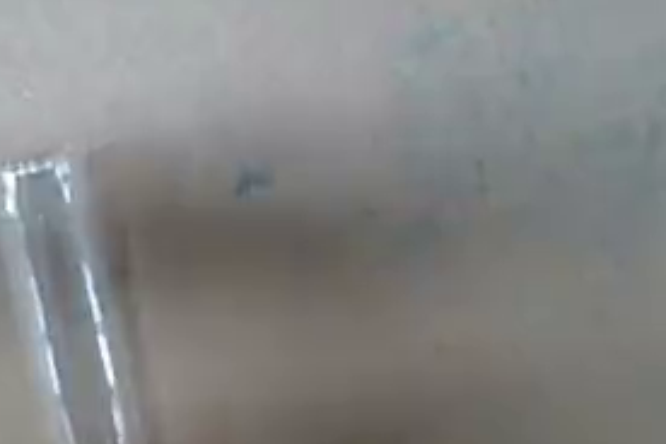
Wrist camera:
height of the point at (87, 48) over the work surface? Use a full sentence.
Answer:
Measured up from the work surface, the point at (87, 48) is at 0.0 centimeters.
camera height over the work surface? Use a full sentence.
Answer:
The camera is 17.4 centimeters above the work surface.
